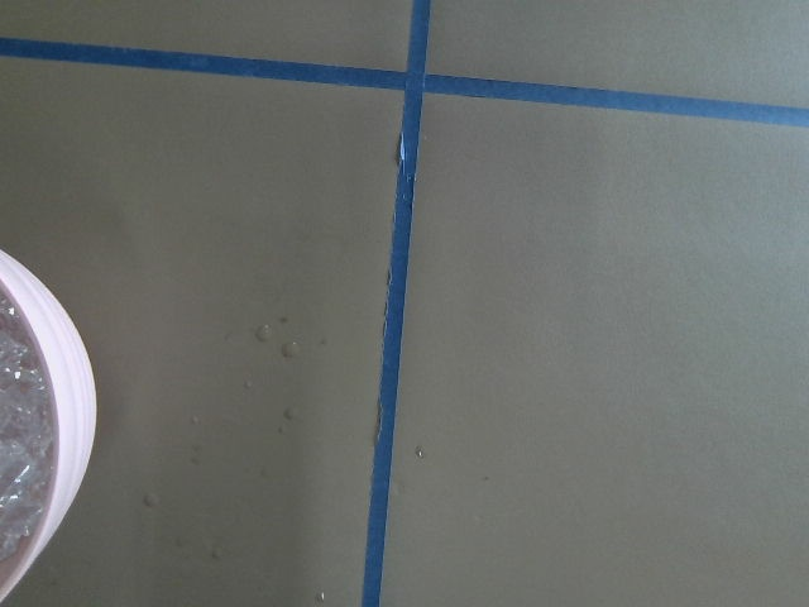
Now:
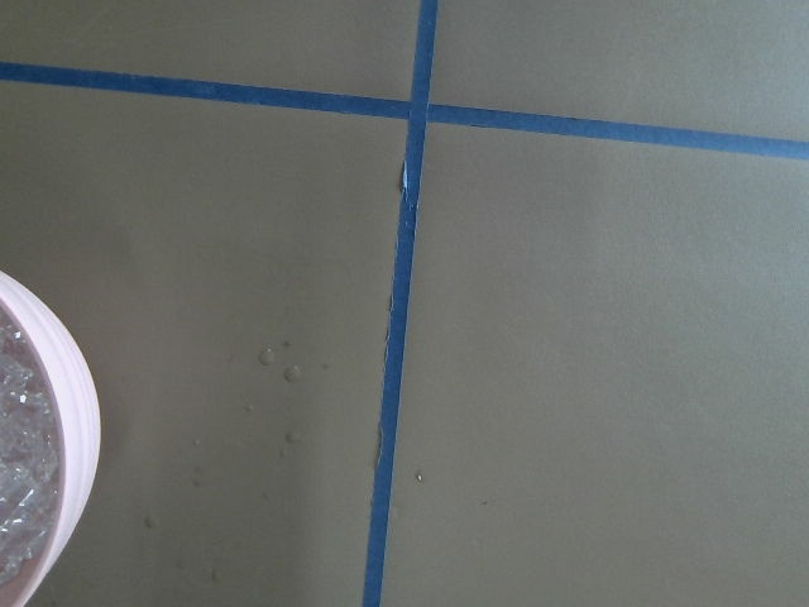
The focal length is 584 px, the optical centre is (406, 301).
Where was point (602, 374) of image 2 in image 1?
[604, 348]
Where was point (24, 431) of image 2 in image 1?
[19, 408]
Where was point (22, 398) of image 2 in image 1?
[16, 375]
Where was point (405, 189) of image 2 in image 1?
[402, 161]
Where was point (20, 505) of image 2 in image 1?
[16, 481]
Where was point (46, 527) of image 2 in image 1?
[42, 505]
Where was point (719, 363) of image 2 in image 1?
[723, 335]
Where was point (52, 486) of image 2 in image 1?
[48, 462]
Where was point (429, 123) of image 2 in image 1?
[425, 93]
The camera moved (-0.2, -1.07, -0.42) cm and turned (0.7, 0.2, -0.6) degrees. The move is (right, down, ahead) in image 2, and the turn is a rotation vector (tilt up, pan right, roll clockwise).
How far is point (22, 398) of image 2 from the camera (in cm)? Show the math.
Same point in image 1: (16, 375)
Lens distortion: small
With the camera's turn undone = (16, 375) rotated by (-0.7, -0.2, 0.6) degrees = (12, 378)
Parallax in y = 378 − 398 = -20 px
Pixels from centre = 378 − 301 = 77 px
Depth = (focal length × move down − pixels from centre × move ahead) / parallax = (584 × (-1.07) − 77 × (-0.42)) / (-20) = (-624.88 − (-32.34)) / (-20) = -592.54 / (-20) = 29.6 cm
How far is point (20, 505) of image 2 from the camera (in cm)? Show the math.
Same point in image 1: (16, 481)
Lens distortion: small
With the camera's turn undone = (16, 481) rotated by (-0.7, -0.2, 0.6) degrees = (10, 485)
Parallax in y = 485 − 505 = -20 px
Pixels from centre = 485 − 301 = 184 px
Depth = (focal length × move down − pixels from centre × move ahead) / parallax = (584 × (-1.07) − 184 × (-0.42)) / (-20) = (-624.88 − (-77.28)) / (-20) = -547.6 / (-20) = 27.4 cm
